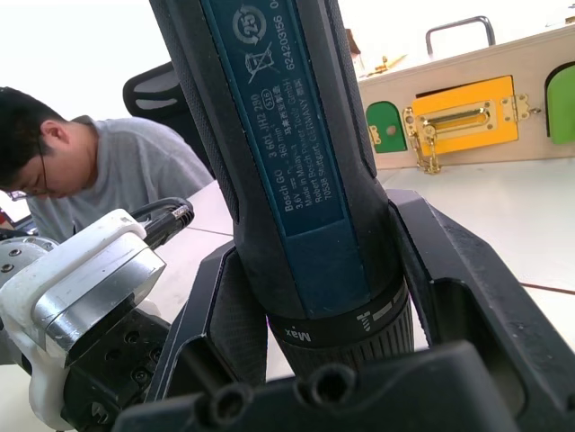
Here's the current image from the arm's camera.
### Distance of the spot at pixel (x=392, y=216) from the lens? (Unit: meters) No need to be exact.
0.07

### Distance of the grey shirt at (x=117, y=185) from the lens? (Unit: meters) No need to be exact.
0.83

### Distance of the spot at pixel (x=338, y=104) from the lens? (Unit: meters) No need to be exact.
0.06

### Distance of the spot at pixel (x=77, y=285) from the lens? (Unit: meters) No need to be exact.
0.11

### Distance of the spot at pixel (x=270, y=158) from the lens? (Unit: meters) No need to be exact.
0.06

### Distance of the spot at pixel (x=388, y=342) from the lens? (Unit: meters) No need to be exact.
0.08

